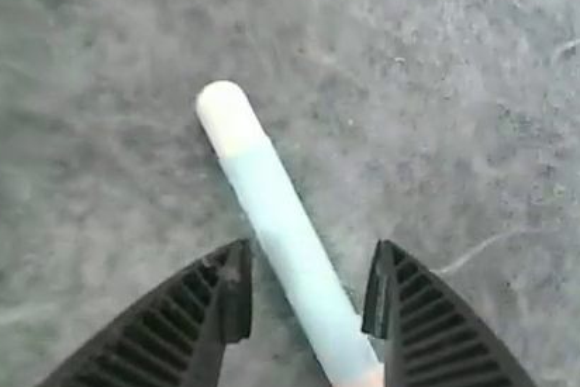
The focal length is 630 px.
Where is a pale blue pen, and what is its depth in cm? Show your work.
Location: (255, 172)
Edge pixels: (283, 289), (331, 265)
Size in the image = √((331 - 283)² + (289 - 265)²) = 54 px
Actual size ≈ 1.3 cm
Depth = focal length × actual size / size in the image = 630 × 1.3 / 54 = 15.2 cm
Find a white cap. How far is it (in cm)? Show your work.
Location: (227, 116)
Edge pixels: (210, 83), (244, 150)
Size in the image = √((244 - 210)² + (150 - 83)²) = 75 px
Actual size ≈ 1.8 cm
Depth = focal length × actual size / size in the image = 630 × 1.8 / 75 = 15.1 cm
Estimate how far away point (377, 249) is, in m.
0.140
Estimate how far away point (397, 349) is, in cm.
10.3
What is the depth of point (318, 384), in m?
0.159
